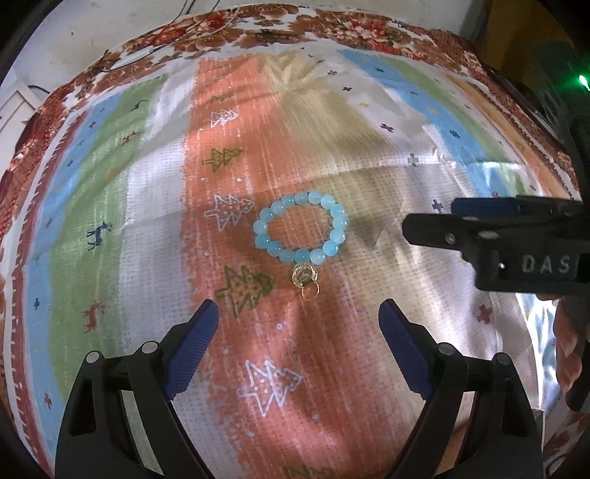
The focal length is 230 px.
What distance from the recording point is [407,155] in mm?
216

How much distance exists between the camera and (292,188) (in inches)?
7.54

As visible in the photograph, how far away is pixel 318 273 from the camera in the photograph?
160 millimetres

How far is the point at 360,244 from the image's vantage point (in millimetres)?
171

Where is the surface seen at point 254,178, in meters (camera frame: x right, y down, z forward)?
(-0.040, -0.059, 0.195)

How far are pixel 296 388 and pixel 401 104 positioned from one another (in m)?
0.372

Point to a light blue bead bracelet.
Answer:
(300,226)

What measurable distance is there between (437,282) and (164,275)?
21.9 centimetres

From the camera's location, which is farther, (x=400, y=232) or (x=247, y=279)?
(x=400, y=232)

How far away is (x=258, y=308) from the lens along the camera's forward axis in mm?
147

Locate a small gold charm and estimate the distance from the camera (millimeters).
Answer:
[305,276], 159 millimeters

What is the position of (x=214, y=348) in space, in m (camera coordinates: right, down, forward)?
(-0.056, 0.070, 0.132)

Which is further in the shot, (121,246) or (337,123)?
(337,123)

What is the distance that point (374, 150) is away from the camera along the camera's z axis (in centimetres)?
21.6

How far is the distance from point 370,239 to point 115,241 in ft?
0.741

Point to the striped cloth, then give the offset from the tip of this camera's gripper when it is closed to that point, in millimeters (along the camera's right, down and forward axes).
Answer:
(332, 350), offset (22, 36, 7)

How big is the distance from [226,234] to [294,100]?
8.33 inches

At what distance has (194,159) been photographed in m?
0.204

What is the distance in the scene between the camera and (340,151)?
0.213 metres

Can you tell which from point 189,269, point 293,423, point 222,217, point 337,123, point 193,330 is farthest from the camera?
point 337,123
